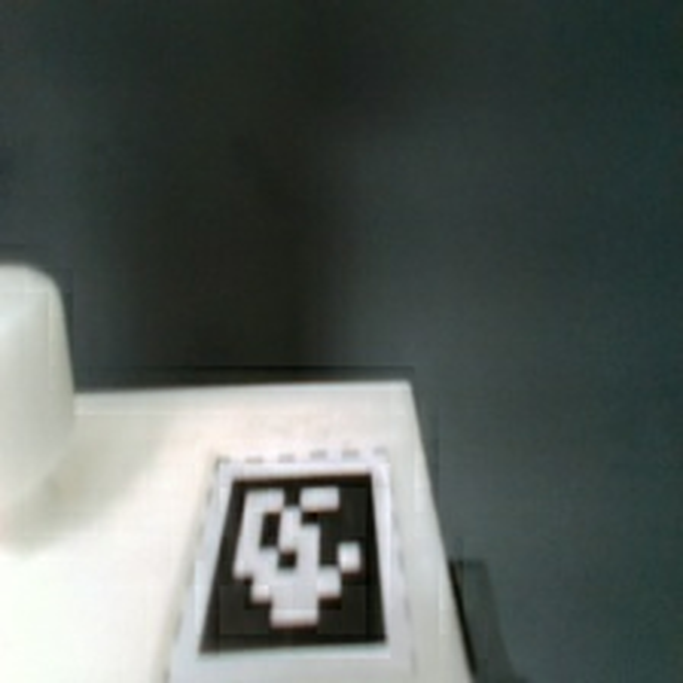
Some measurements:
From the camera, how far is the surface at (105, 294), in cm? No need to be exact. The depth is 13 centimetres.
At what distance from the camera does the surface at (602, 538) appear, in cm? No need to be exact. The depth is 16 centimetres.
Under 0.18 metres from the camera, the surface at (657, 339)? yes
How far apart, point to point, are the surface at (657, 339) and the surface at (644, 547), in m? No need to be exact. They're about 0.04 metres apart.
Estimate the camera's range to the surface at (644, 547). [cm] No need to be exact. I'd estimate 16 centimetres.
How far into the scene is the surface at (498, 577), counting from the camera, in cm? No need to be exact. 16 centimetres from the camera.
